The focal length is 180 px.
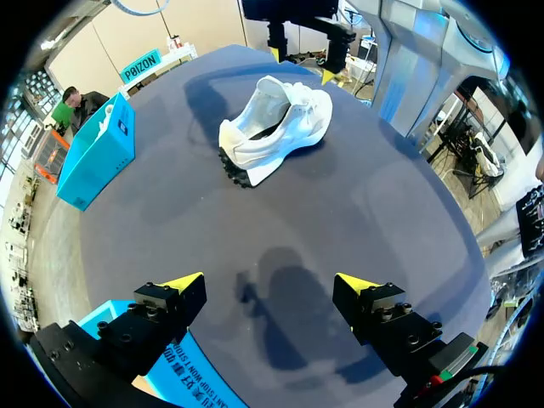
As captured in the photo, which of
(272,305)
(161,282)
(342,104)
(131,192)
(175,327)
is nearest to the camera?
(175,327)

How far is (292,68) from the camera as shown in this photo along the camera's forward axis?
504 millimetres

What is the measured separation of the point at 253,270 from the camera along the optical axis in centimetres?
27.0

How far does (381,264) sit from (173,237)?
0.376 metres

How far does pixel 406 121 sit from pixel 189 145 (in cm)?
83.9

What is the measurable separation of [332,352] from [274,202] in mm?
278

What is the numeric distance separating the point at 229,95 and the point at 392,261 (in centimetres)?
58.5

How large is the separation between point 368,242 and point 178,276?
33.5 cm

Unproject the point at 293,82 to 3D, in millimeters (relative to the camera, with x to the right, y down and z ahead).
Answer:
(72, -391, 459)

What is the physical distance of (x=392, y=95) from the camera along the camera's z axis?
496mm

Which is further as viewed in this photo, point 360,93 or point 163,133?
point 360,93

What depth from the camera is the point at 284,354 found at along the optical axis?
0.699ft

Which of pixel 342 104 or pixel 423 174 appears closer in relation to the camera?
pixel 423 174

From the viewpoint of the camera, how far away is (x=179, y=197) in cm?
33.4

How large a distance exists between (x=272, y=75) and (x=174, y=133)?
1.224 ft

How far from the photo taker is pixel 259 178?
317 mm

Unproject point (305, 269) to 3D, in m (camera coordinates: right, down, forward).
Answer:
(0.055, 0.094, 0.265)

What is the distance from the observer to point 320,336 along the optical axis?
0.220 meters

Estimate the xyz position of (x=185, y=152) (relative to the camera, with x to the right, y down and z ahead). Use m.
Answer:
(-0.202, -0.133, 0.380)

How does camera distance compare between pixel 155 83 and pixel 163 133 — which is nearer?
pixel 163 133

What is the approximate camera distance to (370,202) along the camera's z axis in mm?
295

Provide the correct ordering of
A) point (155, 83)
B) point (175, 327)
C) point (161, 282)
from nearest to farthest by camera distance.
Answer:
1. point (175, 327)
2. point (161, 282)
3. point (155, 83)

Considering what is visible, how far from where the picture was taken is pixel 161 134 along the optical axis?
16.75 inches
